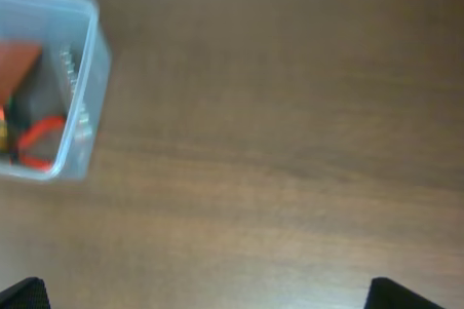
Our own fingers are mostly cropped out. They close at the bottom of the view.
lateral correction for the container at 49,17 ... Left
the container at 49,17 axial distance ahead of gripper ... 0.332m
